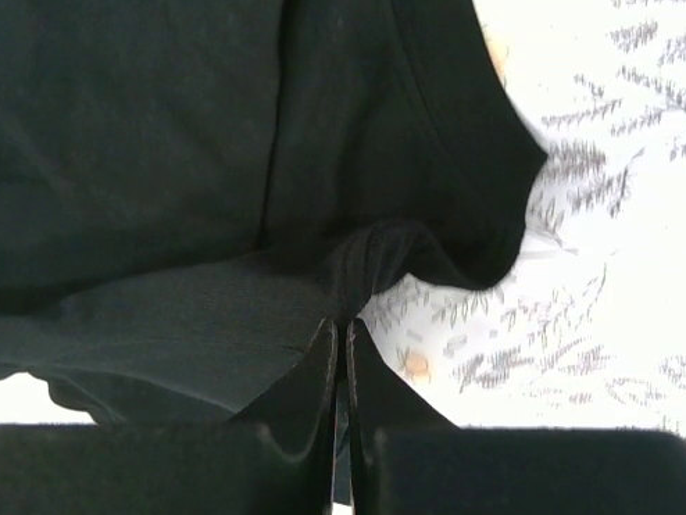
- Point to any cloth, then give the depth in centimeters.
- x=183, y=129, 23 centimetres
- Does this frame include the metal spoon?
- No
